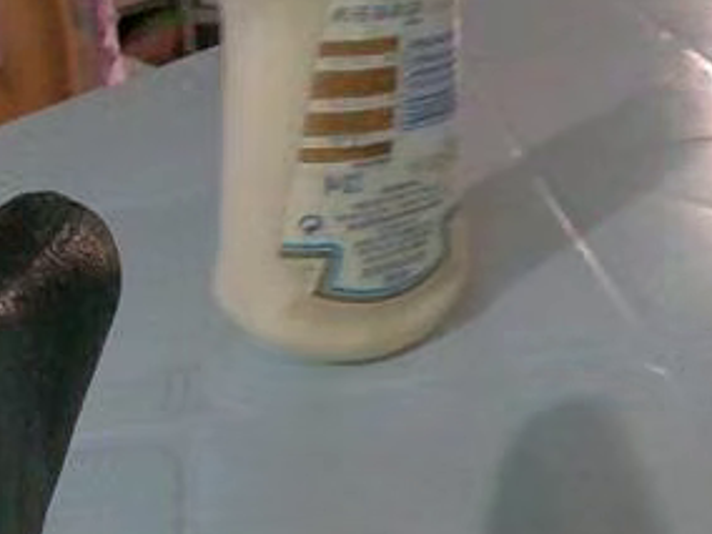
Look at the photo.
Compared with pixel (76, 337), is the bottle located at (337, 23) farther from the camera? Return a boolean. true
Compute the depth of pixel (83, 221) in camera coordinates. Approximately 10.0cm.
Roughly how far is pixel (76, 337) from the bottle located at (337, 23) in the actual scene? It comes to 11.1cm.
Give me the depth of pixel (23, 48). The camera is 77.5cm from pixel (23, 48).
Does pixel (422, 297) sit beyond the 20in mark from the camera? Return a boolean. false
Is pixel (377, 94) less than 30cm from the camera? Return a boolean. true
